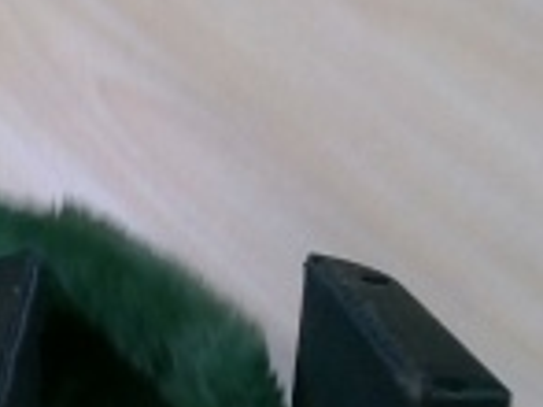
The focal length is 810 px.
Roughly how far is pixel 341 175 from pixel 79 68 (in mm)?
69

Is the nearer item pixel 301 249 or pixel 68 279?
pixel 68 279

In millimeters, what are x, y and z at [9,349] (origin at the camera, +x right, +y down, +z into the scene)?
(-24, 13, 70)

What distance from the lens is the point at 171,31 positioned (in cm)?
20.8

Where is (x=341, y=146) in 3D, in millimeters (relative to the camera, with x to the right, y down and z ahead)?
(15, -13, 195)

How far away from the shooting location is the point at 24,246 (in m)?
0.087

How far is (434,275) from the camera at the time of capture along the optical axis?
0.589 feet

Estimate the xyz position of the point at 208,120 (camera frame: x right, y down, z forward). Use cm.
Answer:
(-1.5, -2.0, 19.4)

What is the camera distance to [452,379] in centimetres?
7.4

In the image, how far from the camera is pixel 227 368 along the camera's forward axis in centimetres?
9.3

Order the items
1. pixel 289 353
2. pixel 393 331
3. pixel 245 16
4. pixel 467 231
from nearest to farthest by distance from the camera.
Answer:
pixel 393 331
pixel 289 353
pixel 467 231
pixel 245 16

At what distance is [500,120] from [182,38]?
0.255 ft

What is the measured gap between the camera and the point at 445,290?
0.584 feet

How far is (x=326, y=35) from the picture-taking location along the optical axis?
0.213 meters

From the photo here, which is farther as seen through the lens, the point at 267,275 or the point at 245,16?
the point at 245,16

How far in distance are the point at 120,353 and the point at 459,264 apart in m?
0.112

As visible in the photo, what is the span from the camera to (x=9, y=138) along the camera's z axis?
0.184 meters

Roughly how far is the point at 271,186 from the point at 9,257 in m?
0.104

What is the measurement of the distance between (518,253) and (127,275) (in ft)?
0.397

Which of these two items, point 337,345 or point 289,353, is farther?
point 289,353

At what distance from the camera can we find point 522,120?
205 millimetres

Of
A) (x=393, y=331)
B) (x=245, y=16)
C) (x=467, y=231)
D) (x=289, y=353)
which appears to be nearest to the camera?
(x=393, y=331)

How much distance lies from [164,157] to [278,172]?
26 mm
